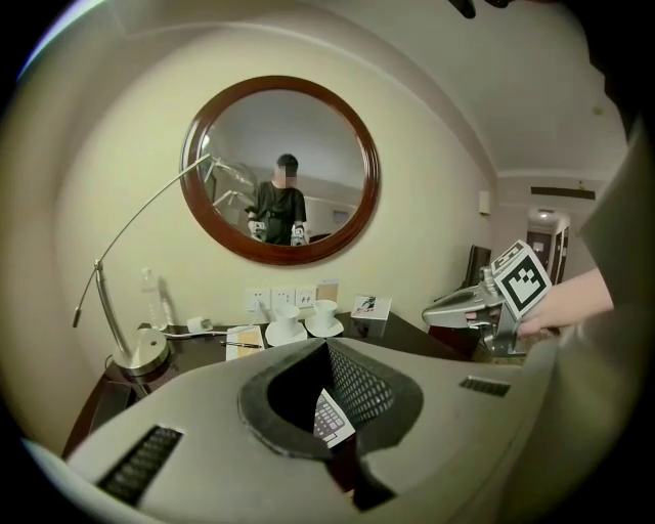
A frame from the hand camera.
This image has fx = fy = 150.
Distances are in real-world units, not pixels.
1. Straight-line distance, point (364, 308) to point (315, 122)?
About 0.829m.
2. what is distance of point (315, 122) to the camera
About 0.509m.
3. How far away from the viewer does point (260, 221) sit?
About 0.498m.
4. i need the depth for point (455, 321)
About 0.179m.
